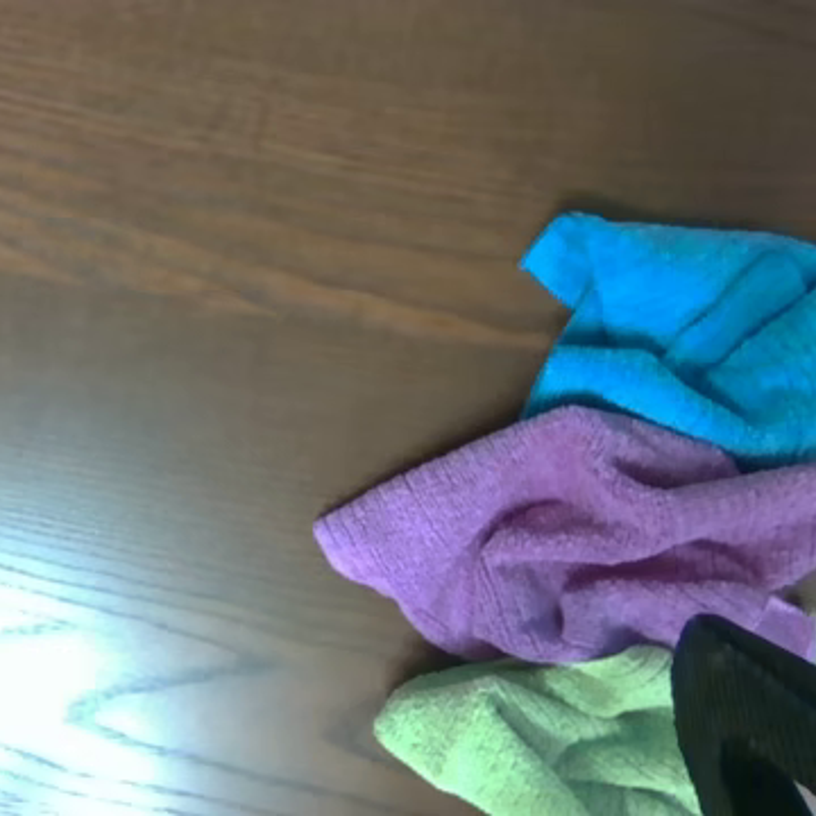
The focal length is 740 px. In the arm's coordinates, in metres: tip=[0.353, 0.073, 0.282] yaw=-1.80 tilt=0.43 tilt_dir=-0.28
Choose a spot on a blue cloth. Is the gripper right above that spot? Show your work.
Blue cloth: at (712, 329)
Where the gripper would land: (294, 473)
Offset right in the image ≈ 0.209 m
Offset up in the image ≈ 0.076 m
Image right, in the arm's axes = (cos(yaw), sin(yaw)) = (cos(-1.80), sin(-1.80)) = (-0.227, -0.974)
Image up, in the arm's axes = (-sin(yaw), cos(yaw)) = (0.974, -0.227)
Move = offset right × image right + offset up × image up = 0.209 × (-0.227, -0.974) + 0.076 × (0.974, -0.227) = (0.027, -0.221) m
New position = tip + move = (0.353, 0.073) + (0.027, -0.221) = (0.380, -0.148) m
Length of the move = √(0.027² + (-0.221)²) = 0.223 m
Lined up (within 0.02 m)? 0.223 ≥ 0.02, so no
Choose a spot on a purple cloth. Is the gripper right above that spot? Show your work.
Purple cloth: at (610, 533)
Where the gripper would land: (294, 473)
Offset right in the image ≈ 0.146 m
Offset up in the image ≈ -0.022 m
Image right, in the arm's axes = (cos(yaw), sin(yaw)) = (cos(-1.80), sin(-1.80)) = (-0.227, -0.974)
Image up, in the arm's axes = (-sin(yaw), cos(yaw)) = (0.974, -0.227)
Move = offset right × image right + offset up × image up = 0.146 × (-0.227, -0.974) + (-0.022) × (0.974, -0.227) = (-0.055, -0.137) m
New position = tip + move = (0.353, 0.073) + (-0.055, -0.137) = (0.298, -0.064) m
Length of the move = √((-0.055)² + (-0.137)²) = 0.148 m
Lined up (within 0.02 m)? 0.148 ≥ 0.02, so no
